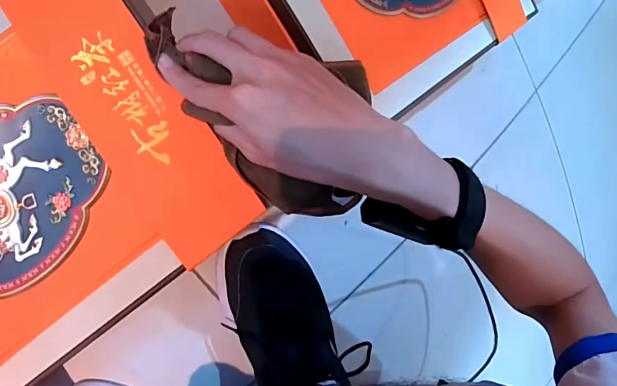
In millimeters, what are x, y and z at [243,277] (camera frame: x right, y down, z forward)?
(-63, 84, 424)

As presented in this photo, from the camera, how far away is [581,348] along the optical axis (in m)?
0.237

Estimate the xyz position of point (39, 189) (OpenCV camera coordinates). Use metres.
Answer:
(-0.198, -0.005, 0.280)

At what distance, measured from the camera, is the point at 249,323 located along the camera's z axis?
1.390ft

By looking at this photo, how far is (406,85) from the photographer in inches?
16.22

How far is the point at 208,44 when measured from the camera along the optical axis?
280 millimetres

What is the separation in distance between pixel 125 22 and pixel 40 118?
0.096m

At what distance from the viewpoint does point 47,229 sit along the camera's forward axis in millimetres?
286

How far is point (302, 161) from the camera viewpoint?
27.4 centimetres

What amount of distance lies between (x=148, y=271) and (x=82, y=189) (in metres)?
0.083

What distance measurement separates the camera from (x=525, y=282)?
308 millimetres

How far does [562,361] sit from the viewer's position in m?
0.242

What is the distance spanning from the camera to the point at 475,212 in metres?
0.287

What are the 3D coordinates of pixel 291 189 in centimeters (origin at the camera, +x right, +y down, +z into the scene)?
(-1.3, -0.3, 33.0)
